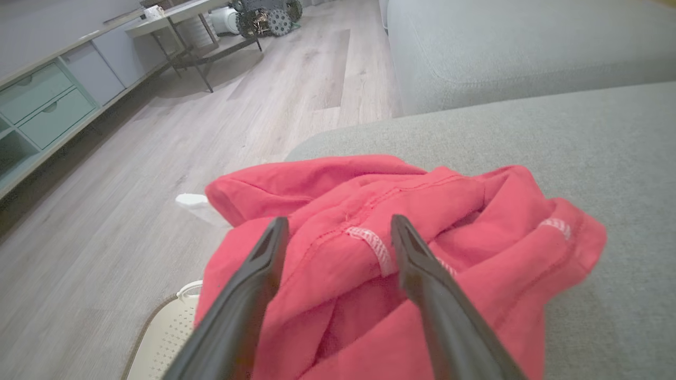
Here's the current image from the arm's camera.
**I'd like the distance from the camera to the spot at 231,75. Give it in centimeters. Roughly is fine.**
Its depth is about 183 centimeters.

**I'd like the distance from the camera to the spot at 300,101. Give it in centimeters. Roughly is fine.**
Its depth is about 129 centimeters.

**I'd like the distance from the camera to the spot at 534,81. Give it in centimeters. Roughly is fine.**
Its depth is about 43 centimeters.

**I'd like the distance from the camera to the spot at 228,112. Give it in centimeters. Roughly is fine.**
Its depth is about 139 centimeters.

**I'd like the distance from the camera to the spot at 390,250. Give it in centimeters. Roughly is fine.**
Its depth is about 11 centimeters.

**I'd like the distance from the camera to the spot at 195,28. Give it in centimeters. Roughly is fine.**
Its depth is about 251 centimeters.

